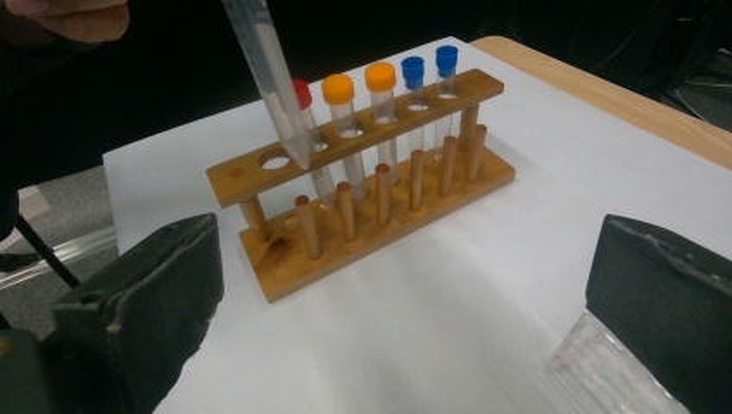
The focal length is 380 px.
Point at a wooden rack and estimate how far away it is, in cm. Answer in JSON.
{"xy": [403, 211], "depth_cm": 31.1}
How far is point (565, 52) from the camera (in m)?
1.403
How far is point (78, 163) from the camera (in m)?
1.062
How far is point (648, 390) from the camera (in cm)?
21.4
